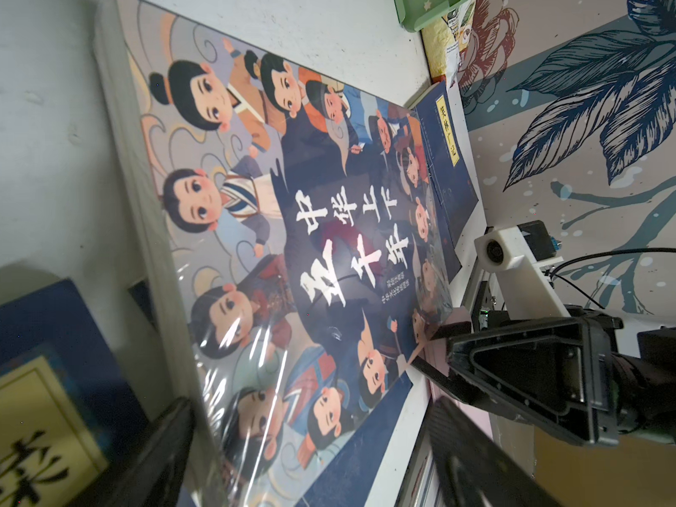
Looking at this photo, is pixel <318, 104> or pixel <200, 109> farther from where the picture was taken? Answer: pixel <318, 104>
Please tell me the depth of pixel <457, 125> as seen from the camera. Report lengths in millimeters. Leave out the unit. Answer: 530
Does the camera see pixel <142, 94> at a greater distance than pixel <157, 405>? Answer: no
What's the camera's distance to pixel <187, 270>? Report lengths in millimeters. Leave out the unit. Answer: 86
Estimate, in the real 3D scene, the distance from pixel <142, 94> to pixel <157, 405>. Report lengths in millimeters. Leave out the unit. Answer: 104
